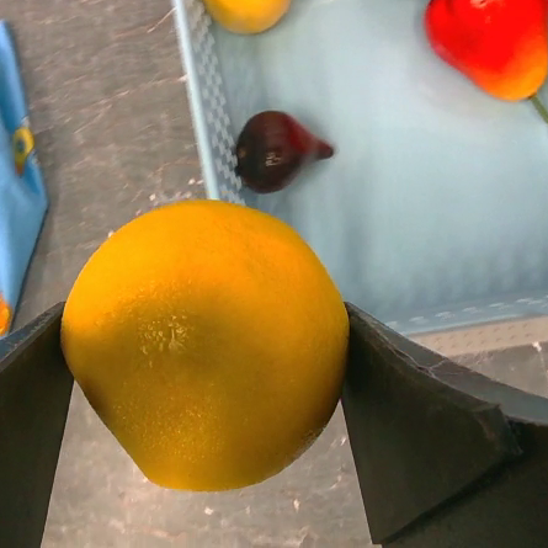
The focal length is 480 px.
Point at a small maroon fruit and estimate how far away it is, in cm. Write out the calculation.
Position in the image: (276, 147)
Opposite edges: (236, 172), (304, 128)
Apparent span = sqrt((304 - 236)^2 + (172 - 128)^2) = 81 px
True span ≈ 5.1 cm
Depth = focal length * true span / apparent span = 480 * 5.1 / 81 = 30.2 cm
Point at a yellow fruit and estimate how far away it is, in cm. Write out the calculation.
Position in the image: (205, 325)
Opposite edges: (124, 225), (297, 456)
Apparent span = sqrt((297 - 124)^2 + (456 - 225)^2) = 289 px
True span ≈ 6.8 cm
Depth = focal length * true span / apparent span = 480 * 6.8 / 289 = 11.3 cm
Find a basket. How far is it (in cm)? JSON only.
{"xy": [453, 212], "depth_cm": 30.1}
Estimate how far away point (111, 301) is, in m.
0.110
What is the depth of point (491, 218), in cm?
29.5
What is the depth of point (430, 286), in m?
0.300
